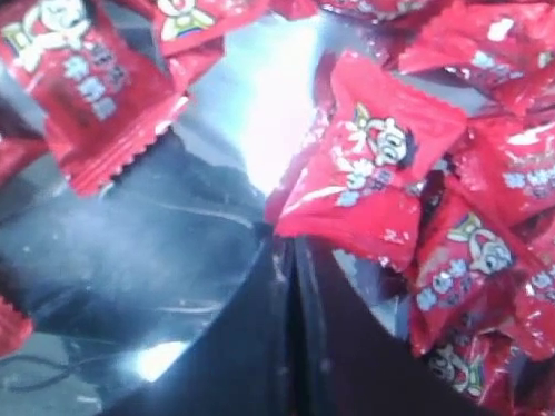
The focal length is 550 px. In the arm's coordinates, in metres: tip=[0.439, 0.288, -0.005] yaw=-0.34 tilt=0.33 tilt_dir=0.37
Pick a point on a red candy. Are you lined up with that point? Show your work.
Red candy: at (108, 102)
Going straight down, the gripper lands at: (295, 278)
Gap right in the picture ≈ -0.037 m
Gap up in the picture ≈ 0.039 m
Picture right, in the arm's axes = (cos(yaw), sin(yaw)) = (cos(-0.34), sin(-0.34)) = (0.943, -0.333)
Picture up, in the arm's axes = (-sin(yaw), cos(yaw)) = (0.333, 0.943)
Move = gap right × picture right + gap up × picture up = -0.037 × (0.943, -0.333) + 0.039 × (0.333, 0.943) = (-0.022, 0.049) m
New position = tip + move = (0.439, 0.288) + (-0.022, 0.049) = (0.417, 0.337) m
Length of the move = √((-0.022)² + 0.049²) = 0.054 m
Lined up (within 0.02 m)? 0.054 ≥ 0.02, so no
